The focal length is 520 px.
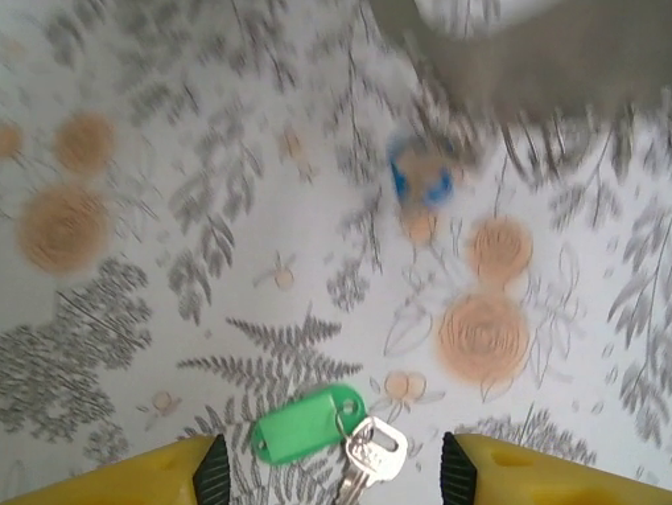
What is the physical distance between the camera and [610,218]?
23.7cm

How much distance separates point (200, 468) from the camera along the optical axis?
0.075 metres

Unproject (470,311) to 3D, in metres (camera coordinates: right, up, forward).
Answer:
(0.059, -0.026, 0.226)

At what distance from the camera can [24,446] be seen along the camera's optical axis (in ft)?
0.684

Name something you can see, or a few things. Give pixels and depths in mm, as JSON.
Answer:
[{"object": "green key", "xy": [309, 426], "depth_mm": 210}]

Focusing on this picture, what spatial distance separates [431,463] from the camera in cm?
21.0

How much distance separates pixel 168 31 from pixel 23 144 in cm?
8.9

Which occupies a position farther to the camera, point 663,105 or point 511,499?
point 663,105

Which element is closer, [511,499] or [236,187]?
[511,499]

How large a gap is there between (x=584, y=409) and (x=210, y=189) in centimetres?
19.0

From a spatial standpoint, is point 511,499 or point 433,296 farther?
point 433,296

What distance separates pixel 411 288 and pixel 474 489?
0.509 ft

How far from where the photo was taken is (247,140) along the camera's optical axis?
0.799 ft

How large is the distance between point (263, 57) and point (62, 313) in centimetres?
15.2

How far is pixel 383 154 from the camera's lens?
9.57 inches

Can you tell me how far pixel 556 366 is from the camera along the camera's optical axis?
0.221m

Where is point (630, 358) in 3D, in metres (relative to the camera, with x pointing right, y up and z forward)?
(0.128, -0.046, 0.222)

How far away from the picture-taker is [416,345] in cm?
22.2
